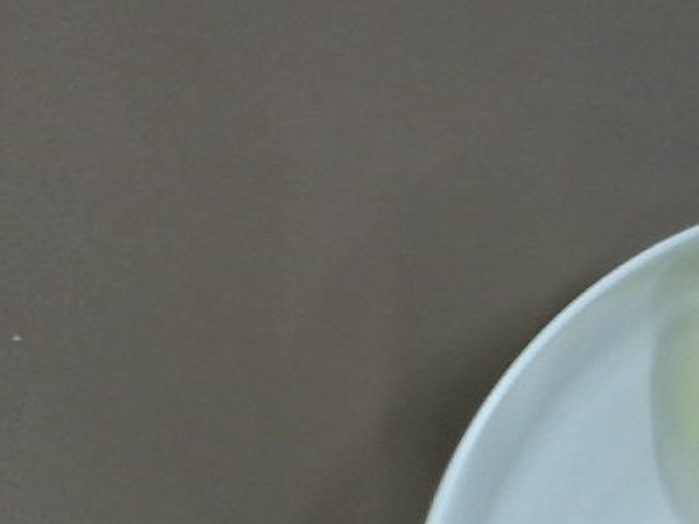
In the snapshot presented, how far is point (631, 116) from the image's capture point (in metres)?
0.181

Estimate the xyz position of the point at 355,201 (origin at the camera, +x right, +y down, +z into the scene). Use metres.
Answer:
(0.001, -0.013, 0.173)

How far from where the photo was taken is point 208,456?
17.2 centimetres

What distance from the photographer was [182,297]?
170 mm

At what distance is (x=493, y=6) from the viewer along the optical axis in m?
0.175

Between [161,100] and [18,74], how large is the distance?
29 millimetres

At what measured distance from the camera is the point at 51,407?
0.167 metres

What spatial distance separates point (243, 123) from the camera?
169 mm

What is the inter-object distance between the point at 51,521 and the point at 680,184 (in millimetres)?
155

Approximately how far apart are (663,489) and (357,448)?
6.8cm

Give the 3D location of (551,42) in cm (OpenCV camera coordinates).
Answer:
(4.4, -4.8, 17.7)

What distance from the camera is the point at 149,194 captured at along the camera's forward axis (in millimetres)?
167

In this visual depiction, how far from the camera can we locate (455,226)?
0.177 m

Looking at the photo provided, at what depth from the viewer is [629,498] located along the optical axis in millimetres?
178

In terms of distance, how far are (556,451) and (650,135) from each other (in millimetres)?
73

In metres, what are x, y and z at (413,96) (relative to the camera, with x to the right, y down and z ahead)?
(0.014, -0.035, 0.174)

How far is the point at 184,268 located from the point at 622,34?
0.109 metres
